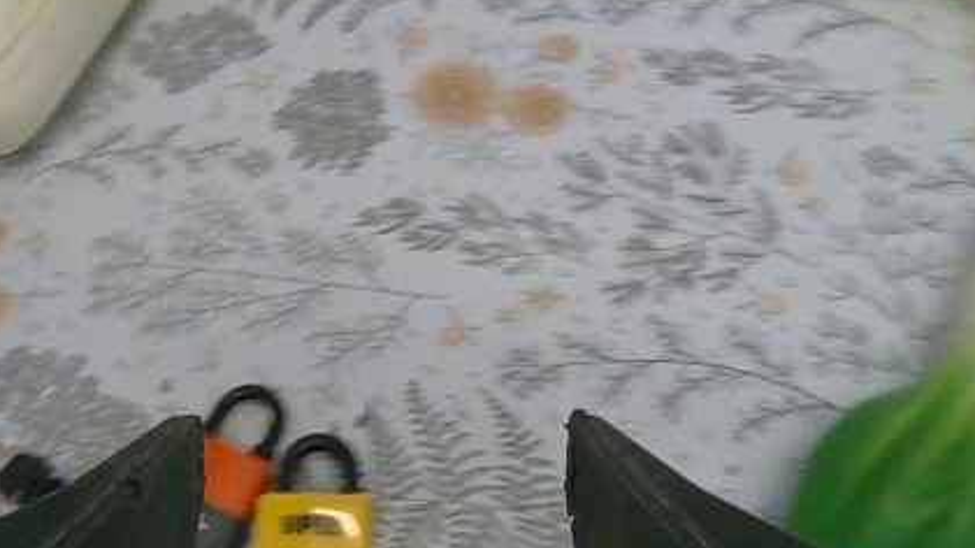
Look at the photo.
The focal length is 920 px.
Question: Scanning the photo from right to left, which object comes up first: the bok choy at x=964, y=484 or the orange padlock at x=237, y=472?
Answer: the bok choy

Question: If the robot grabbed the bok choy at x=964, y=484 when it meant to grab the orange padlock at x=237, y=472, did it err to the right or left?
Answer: right

